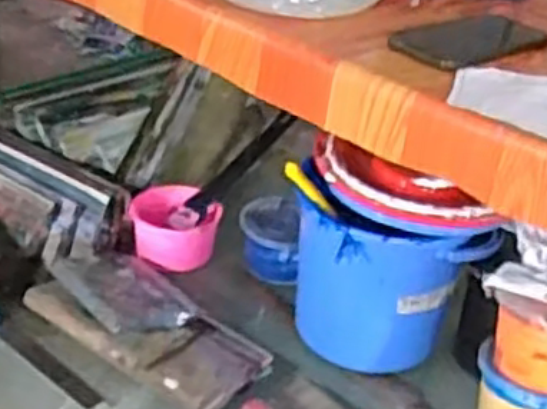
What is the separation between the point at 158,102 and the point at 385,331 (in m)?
0.580

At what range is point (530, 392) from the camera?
904 millimetres

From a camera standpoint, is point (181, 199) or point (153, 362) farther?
point (181, 199)

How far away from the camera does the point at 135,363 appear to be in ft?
3.257

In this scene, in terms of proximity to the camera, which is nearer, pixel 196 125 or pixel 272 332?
pixel 272 332

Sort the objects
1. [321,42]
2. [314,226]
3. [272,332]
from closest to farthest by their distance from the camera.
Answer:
[321,42] < [314,226] < [272,332]

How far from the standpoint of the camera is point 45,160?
1.260 m

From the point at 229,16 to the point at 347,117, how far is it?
0.182 meters

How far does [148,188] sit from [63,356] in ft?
0.853

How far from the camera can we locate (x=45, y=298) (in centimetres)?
107.2

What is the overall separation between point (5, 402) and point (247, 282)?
33.6cm

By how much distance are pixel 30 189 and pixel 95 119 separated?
6.97 inches

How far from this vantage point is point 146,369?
100.3cm

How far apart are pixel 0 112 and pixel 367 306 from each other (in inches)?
25.95

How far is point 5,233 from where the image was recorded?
3.878 ft

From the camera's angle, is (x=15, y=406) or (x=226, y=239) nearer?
(x=15, y=406)

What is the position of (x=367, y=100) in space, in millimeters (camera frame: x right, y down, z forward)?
(83, -92, 812)

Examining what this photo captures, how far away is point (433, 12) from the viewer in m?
0.994

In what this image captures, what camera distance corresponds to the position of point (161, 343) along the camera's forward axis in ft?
3.350

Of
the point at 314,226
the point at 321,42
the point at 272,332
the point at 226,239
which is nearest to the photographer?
the point at 321,42

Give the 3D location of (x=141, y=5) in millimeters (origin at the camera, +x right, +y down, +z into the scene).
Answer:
(-149, -224, 1032)

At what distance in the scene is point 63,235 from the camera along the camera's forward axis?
1.185 meters

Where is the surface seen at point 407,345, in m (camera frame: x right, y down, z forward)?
(0.148, 0.156, 1.024)
